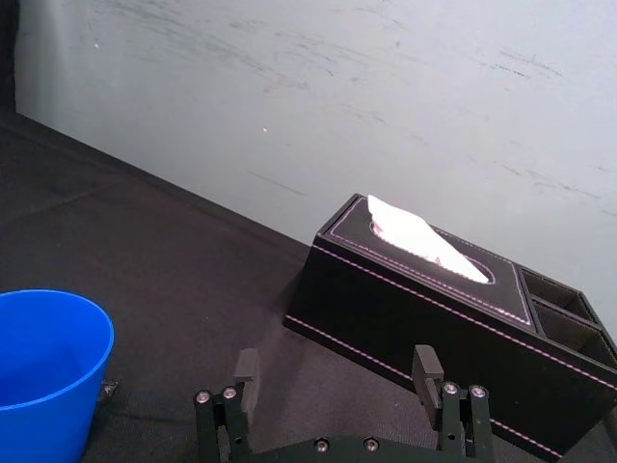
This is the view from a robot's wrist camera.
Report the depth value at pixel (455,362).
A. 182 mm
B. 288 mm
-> B.
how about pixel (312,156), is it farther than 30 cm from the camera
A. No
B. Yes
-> B.
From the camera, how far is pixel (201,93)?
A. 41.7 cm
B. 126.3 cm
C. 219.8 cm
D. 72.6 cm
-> D.
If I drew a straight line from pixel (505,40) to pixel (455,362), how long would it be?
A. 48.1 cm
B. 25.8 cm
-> A.
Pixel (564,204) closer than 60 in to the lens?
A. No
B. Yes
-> B.
